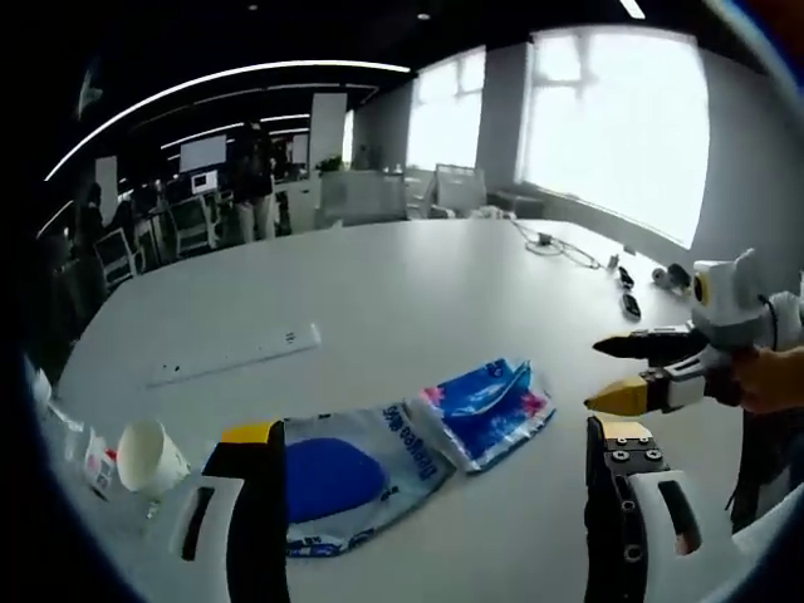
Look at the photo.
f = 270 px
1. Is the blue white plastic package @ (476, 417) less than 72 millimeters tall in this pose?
Yep
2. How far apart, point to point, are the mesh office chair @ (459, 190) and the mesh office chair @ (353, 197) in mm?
779 millimeters
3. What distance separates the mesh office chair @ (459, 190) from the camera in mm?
1858 millimeters
